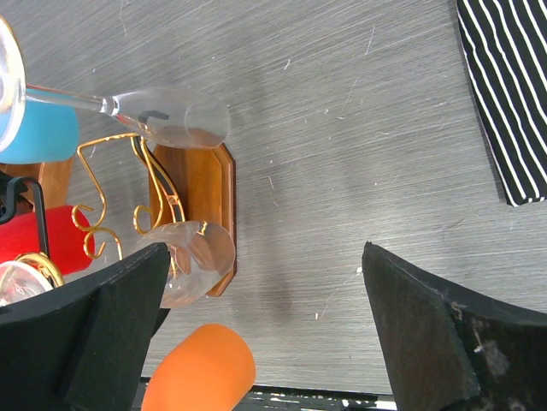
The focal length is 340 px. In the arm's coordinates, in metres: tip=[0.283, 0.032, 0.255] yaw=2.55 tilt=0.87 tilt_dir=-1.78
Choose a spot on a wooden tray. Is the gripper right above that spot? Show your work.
Wooden tray: at (202, 175)
Spot straight below the gripper: (356, 208)
Offset right in the picture ~ -0.194 m
Offset up in the picture ~ 0.037 m
Picture right, in the arm's axes = (cos(yaw), sin(yaw)) = (cos(2.55), sin(2.55)) = (-0.830, 0.558)
Picture up, in the arm's axes = (-sin(yaw), cos(yaw)) = (-0.558, -0.830)
Move = offset right * picture right + offset up * picture up = -0.194 * (-0.830, 0.558) + 0.037 * (-0.558, -0.830) = (0.140, -0.139) m
Target = tip + move = (0.283, 0.032) + (0.140, -0.139) = (0.423, -0.107) m
Distance to move = sqrt(0.140**2 + (-0.139)**2) = 0.197 m
Lined up (within 0.02 m)? 0.197 >= 0.02, so no
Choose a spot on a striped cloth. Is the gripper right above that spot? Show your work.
Striped cloth: at (504, 33)
Spot straight below the gripper: (356, 208)
Offset right in the picture ~ 0.126 m
Offset up in the picture ~ 0.158 m
Picture right, in the arm's axes = (cos(yaw), sin(yaw)) = (cos(2.55), sin(2.55)) = (-0.830, 0.558)
Picture up, in the arm's axes = (-sin(yaw), cos(yaw)) = (-0.558, -0.830)
Move = offset right * picture right + offset up * picture up = 0.126 * (-0.830, 0.558) + 0.158 * (-0.558, -0.830) = (-0.193, -0.061) m
Target = tip + move = (0.283, 0.032) + (-0.193, -0.061) = (0.090, -0.029) m
Distance to move = sqrt((-0.193)**2 + (-0.061)**2) = 0.202 m
Lined up (within 0.02 m)? 0.202 >= 0.02, so no
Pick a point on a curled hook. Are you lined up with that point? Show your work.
Curled hook: at (90, 254)
Spot straight below the gripper: (356, 208)
Offset right in the picture ~ -0.274 m
Offset up in the picture ~ -0.053 m
Picture right, in the arm's axes = (cos(yaw), sin(yaw)) = (cos(2.55), sin(2.55)) = (-0.830, 0.558)
Picture up, in the arm's axes = (-sin(yaw), cos(yaw)) = (-0.558, -0.830)
Move = offset right * picture right + offset up * picture up = -0.274 * (-0.830, 0.558) + (-0.053) * (-0.558, -0.830) = (0.257, -0.109) m
Target = tip + move = (0.283, 0.032) + (0.257, -0.109) = (0.540, -0.077) m
Distance to move = sqrt(0.257**2 + (-0.109)**2) = 0.279 m
Lined up (within 0.02 m)? 0.279 >= 0.02, so no
